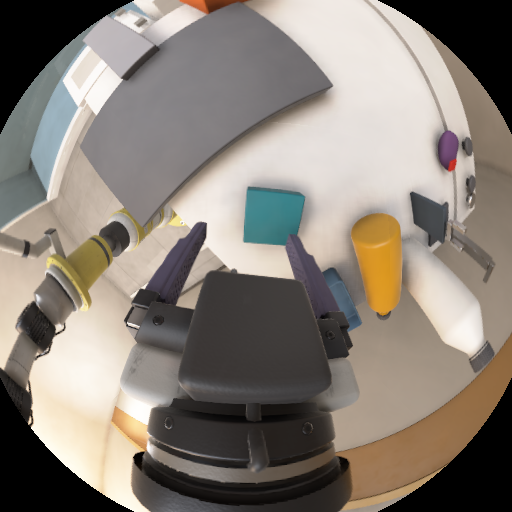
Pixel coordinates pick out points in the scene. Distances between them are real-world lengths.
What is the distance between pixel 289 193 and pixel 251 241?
6.6cm

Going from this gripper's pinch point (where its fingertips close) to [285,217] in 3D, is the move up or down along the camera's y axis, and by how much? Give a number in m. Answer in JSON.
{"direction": "up", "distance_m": 0.020}

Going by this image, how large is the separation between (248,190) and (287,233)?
0.063 metres

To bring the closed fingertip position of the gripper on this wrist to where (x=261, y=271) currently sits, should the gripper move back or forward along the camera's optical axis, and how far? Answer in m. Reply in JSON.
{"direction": "forward", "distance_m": 0.072}

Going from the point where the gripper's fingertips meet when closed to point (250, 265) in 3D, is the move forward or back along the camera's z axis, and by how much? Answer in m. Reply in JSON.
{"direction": "forward", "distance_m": 0.066}

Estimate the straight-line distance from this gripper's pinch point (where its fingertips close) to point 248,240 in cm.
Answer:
2.0

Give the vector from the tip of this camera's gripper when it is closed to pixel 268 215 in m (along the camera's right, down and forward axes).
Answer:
(0.021, -0.021, 0.005)

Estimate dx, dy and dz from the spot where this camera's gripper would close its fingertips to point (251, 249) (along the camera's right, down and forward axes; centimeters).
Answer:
(0.3, 1.2, 5.2)

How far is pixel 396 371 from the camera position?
0.232 m

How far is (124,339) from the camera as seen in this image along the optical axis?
47.37 inches

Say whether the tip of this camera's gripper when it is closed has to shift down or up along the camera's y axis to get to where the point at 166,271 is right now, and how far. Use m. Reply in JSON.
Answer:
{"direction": "down", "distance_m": 0.030}

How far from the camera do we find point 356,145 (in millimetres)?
145

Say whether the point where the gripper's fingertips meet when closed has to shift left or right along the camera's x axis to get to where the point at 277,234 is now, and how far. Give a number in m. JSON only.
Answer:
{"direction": "right", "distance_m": 0.032}

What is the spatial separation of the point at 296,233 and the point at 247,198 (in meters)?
0.065

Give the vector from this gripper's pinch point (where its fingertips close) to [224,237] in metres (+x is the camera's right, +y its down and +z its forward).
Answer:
(-0.031, -0.002, 0.042)

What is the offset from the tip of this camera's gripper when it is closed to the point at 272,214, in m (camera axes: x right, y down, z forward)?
(0.026, -0.022, 0.004)

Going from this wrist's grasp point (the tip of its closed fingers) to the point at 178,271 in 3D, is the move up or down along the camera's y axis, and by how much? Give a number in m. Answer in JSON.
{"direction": "down", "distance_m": 0.030}

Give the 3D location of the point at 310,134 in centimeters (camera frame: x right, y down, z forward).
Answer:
(5.8, -12.9, 14.3)

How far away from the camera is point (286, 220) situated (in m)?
0.175

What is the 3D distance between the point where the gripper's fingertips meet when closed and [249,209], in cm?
2.6
